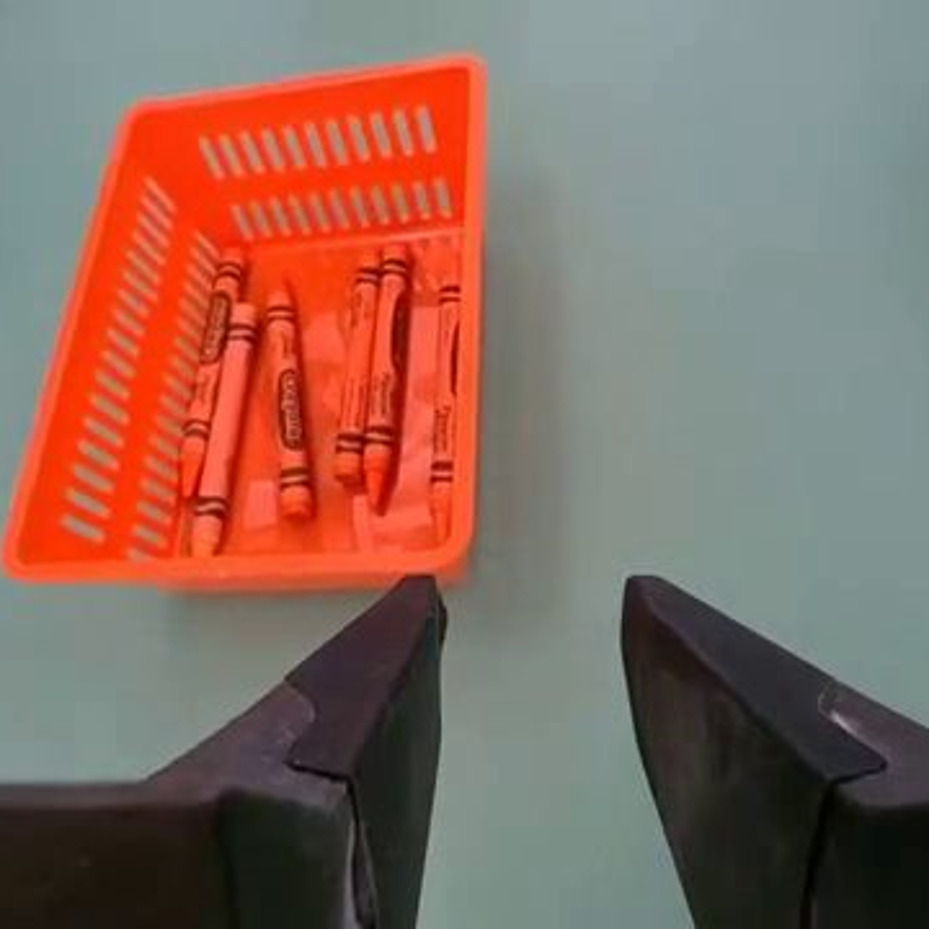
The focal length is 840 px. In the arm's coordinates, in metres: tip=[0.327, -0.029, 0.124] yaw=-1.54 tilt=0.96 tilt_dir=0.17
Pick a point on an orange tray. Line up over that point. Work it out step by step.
Orange tray: pixel (114, 339)
Going straight down, the gripper lands at: (585, 813)
Gap right in the image ≈ -0.122 m
Gap up in the image ≈ 0.124 m
Image right, in the arm's axes = (cos(yaw), sin(yaw)) = (cos(-1.54), sin(-1.54)) = (0.031, -1.000)
Image up, in the arm's axes = (-sin(yaw), cos(yaw)) = (1.000, 0.031)
Move = gap right × image right + gap up × image up = -0.122 × (0.031, -1.000) + 0.124 × (1.000, 0.031) = (0.120, 0.126) m
Target = tip + move = (0.327, -0.029) + (0.120, 0.126) = (0.447, 0.097) m
Distance to move = √(0.120² + 0.126²) = 0.174 m
Lined up before the move (within 0.02 m)? 0.174 ≥ 0.02, so no
